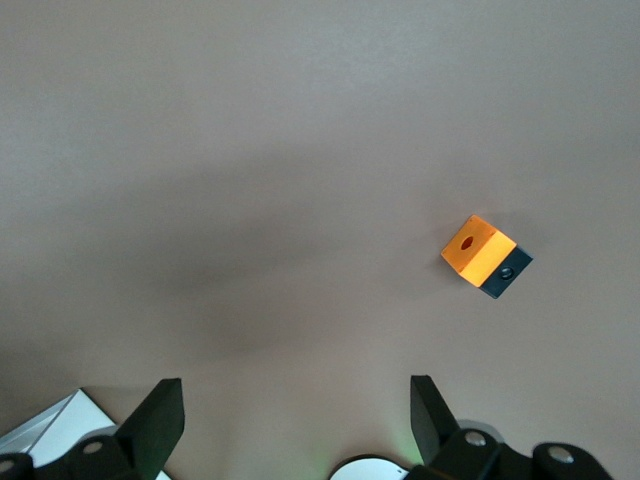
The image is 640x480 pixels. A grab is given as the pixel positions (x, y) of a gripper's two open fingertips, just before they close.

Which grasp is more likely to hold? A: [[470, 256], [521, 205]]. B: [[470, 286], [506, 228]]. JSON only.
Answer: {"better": "B", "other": "finger_hits_object"}

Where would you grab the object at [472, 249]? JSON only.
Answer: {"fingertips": [[462, 282], [512, 232]]}

